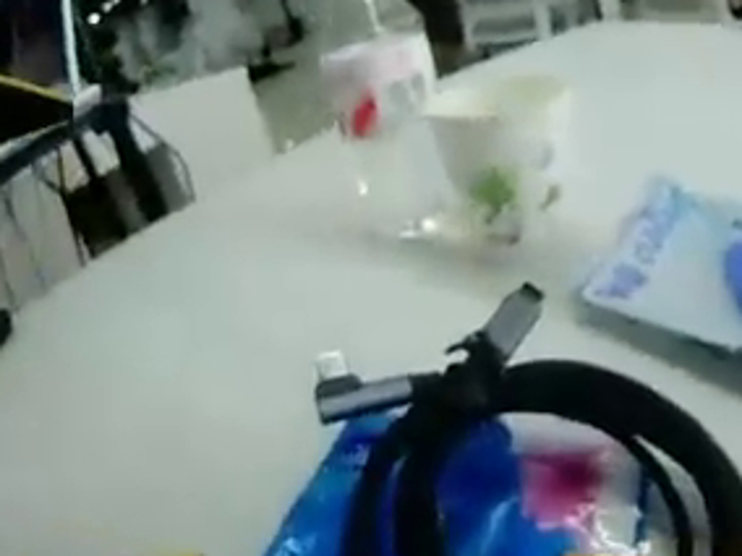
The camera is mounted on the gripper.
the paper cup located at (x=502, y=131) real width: 5.4 cm
